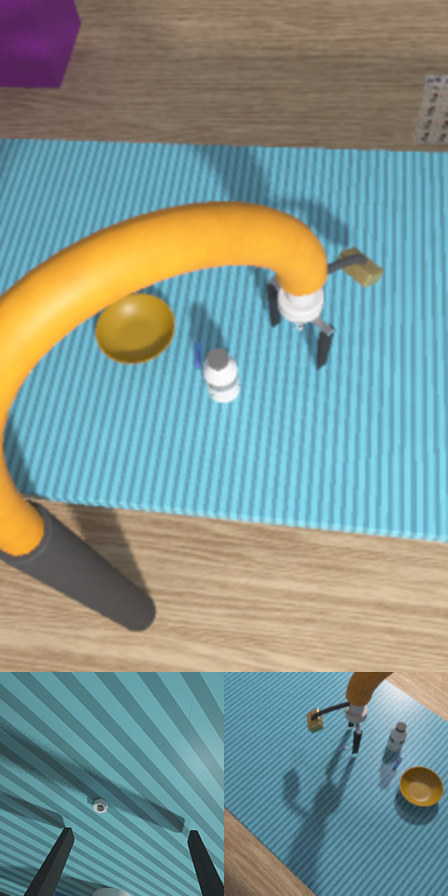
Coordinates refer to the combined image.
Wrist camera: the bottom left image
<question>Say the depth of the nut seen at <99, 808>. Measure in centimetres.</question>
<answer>I'd say 13.1 centimetres.</answer>
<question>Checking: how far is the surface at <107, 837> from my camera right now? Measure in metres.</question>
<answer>It's 0.152 metres away.</answer>
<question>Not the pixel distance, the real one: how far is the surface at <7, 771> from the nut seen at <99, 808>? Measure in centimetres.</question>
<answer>Estimated: 6.9 centimetres.</answer>
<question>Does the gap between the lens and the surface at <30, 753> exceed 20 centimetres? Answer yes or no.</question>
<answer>no</answer>
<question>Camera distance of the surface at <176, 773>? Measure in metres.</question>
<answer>Depth: 0.106 metres.</answer>
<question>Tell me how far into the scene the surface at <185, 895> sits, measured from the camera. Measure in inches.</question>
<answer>About 7.6 inches from the camera.</answer>
